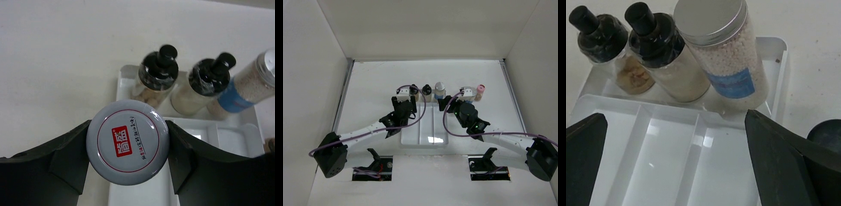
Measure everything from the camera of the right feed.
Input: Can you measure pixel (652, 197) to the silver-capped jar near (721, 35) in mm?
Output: About 209 mm.
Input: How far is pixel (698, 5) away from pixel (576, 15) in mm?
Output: Close to 149 mm.
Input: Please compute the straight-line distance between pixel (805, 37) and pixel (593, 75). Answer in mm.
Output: They're about 294 mm apart.
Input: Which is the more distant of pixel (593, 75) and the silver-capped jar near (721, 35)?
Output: Pixel (593, 75) sits farther back.
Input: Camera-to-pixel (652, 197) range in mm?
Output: Somewhere near 317 mm.
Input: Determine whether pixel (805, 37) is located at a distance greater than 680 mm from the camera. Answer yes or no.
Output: no
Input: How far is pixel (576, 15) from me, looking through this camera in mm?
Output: The depth is 276 mm.
